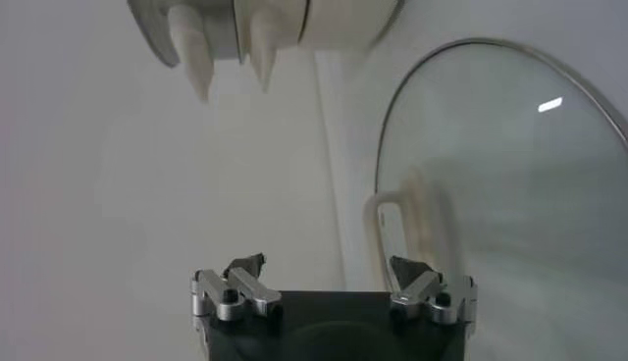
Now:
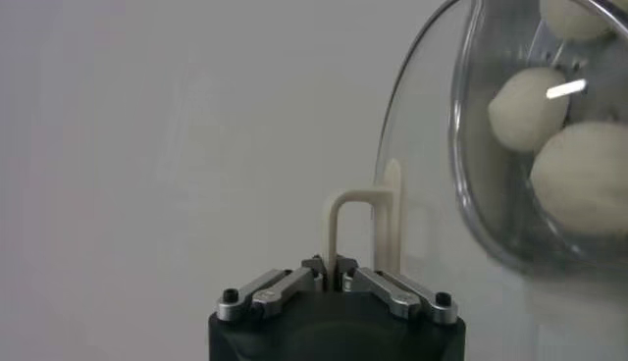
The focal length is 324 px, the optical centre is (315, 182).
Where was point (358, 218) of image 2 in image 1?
[162, 126]
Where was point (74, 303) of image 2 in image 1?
out of view
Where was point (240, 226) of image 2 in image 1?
[46, 156]
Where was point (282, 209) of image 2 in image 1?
[85, 132]
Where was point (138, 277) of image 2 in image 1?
out of view
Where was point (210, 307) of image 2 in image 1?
[31, 243]
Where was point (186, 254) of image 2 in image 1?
out of view
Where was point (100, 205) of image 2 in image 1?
out of view
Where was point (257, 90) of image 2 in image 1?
[31, 21]
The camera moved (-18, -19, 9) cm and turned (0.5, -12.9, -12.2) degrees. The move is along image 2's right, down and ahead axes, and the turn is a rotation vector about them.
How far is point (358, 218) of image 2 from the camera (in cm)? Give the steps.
Match in image 1: (162, 126)
Lens distortion: small
With the camera's turn undone = (162, 126) rotated by (-0.5, 12.9, 12.2) degrees = (257, 111)
Disparity in y = 111 - 218 = -107 px
Pixels from centre = 111 - 182 = -71 px
Depth = (focal length * move down - pixels from centre * move ahead) / disparity = (324 * (-19) - (-71) * 9) / (-107) = (-6156 - (-639)) / (-107) = -5517 / (-107) = 51.6 cm
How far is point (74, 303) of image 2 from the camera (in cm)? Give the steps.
Match in image 1: out of view, so can't triangulate
Depth by eye: about 55.0 cm
